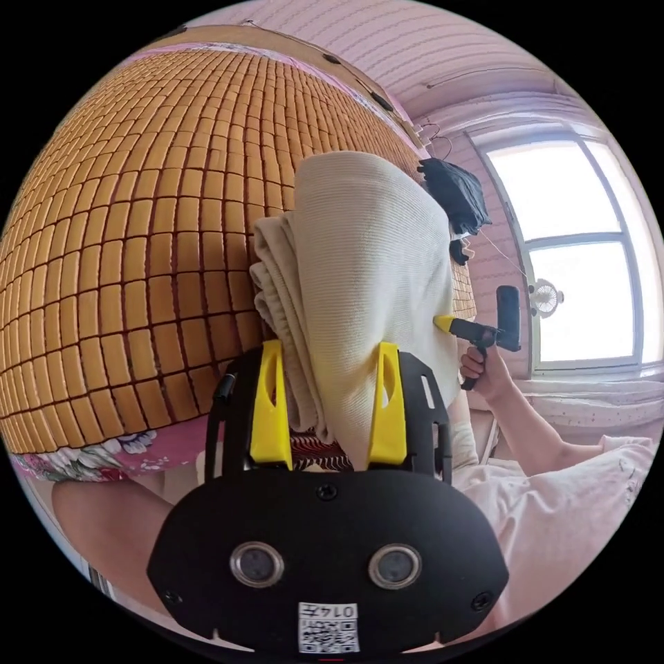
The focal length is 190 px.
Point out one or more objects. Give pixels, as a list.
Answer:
- white long pants (359, 243)
- bright window (575, 249)

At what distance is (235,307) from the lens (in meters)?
0.17

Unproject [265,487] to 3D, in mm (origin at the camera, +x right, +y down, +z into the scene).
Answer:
(-20, 44, 45)

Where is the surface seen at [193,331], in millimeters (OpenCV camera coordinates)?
(-122, -6, 143)

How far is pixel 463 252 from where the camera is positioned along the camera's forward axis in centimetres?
66.0

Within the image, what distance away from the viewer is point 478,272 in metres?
1.29

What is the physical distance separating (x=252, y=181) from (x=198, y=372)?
0.721 feet

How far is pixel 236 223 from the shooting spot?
0.17 m

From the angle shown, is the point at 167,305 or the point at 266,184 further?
the point at 266,184

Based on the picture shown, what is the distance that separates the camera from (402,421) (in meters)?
0.07

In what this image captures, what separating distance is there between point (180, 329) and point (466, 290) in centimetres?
107.0

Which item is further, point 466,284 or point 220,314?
point 466,284

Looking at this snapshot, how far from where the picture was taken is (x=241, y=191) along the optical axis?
0.17m

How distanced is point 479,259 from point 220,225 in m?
1.79

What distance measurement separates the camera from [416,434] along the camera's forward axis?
0.217 ft

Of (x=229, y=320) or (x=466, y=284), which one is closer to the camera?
(x=229, y=320)

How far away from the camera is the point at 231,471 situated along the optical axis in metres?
0.05

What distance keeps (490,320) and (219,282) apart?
1792 mm
